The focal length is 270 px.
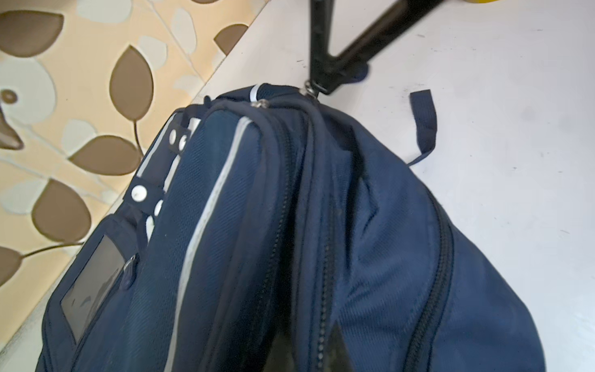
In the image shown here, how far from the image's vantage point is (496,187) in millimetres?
245

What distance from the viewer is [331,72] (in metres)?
0.14

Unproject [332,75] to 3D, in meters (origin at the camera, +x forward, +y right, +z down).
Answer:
(0.146, 0.020, -0.057)

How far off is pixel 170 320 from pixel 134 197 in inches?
7.88

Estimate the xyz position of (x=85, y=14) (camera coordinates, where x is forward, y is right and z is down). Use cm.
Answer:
(40.8, -31.6, -24.1)

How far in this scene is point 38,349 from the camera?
1.248 feet

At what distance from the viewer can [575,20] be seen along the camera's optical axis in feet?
0.96

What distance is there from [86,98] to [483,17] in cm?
59.7

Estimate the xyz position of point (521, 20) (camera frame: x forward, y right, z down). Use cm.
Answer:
(32.1, 28.5, -19.7)

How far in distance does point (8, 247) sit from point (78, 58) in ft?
0.89

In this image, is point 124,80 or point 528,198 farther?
point 124,80

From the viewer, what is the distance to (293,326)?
88mm

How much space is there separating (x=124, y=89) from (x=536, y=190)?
0.58 meters

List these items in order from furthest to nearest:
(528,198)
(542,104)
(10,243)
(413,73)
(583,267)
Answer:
(10,243), (413,73), (542,104), (528,198), (583,267)

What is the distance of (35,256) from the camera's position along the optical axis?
432 millimetres

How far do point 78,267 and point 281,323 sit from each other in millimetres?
332

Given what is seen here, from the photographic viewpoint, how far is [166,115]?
53.6cm

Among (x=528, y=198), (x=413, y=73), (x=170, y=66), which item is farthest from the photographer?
(x=170, y=66)

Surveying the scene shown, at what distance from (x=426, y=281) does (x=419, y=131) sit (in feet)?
0.67

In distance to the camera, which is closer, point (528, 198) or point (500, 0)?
point (528, 198)

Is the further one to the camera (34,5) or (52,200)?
(52,200)

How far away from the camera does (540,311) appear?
195 millimetres

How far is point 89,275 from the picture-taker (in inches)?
11.67
